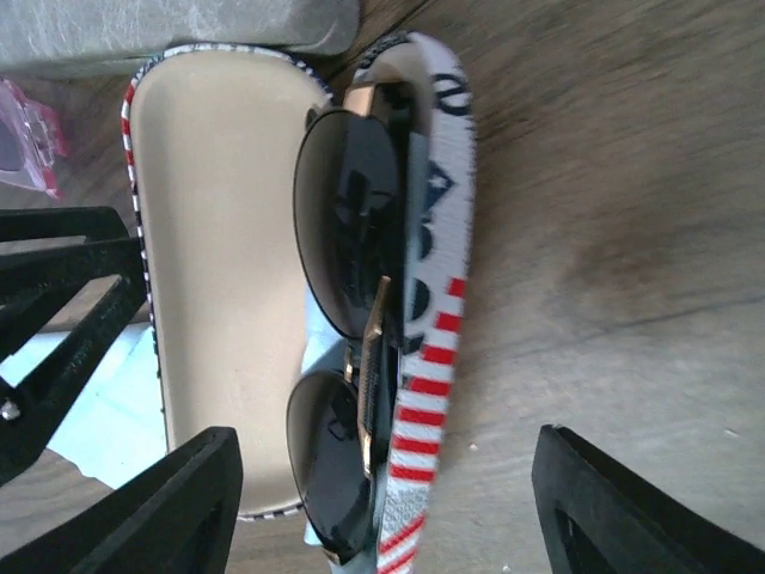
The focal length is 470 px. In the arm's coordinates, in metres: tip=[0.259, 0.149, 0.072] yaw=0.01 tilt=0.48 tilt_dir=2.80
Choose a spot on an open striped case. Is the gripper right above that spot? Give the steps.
Open striped case: at (227, 299)
Spot straight below the gripper: (412, 424)
Offset right in the picture ≈ -0.079 m
Offset up in the picture ≈ 0.012 m
Picture right, in the arm's axes = (cos(yaw), sin(yaw)) = (cos(0.01), sin(0.01)) = (1.000, 0.010)
Picture up, in the arm's axes = (-sin(yaw), cos(yaw)) = (-0.010, 1.000)
Move = offset right · picture right + offset up · picture up = -0.079 · (1.000, 0.010) + 0.012 · (-0.010, 1.000) = (-0.079, 0.011) m
New position = tip + move = (0.259, 0.149) + (-0.079, 0.011) = (0.180, 0.160) m
Length of the move = √((-0.079)² + 0.011²) = 0.080 m
Lined up (within 0.02 m)? 0.080 ≥ 0.02, so no
